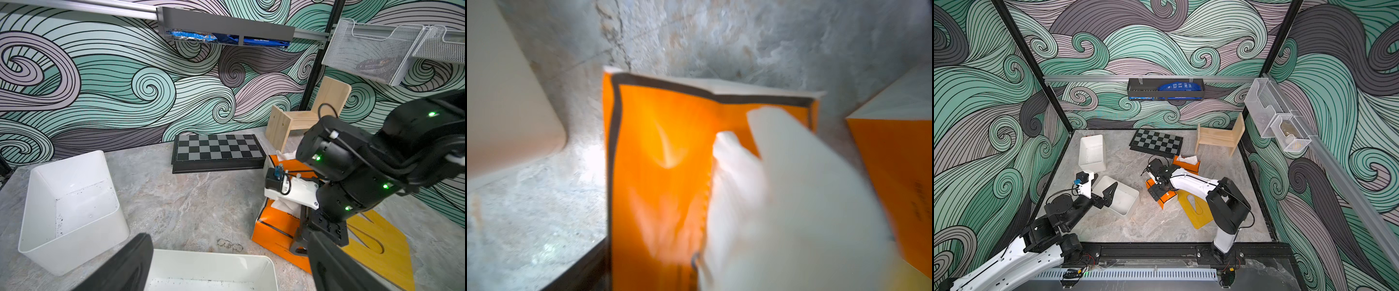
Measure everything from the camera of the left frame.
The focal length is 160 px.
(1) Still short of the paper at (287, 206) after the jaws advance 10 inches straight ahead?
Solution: No
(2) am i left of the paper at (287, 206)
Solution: Yes
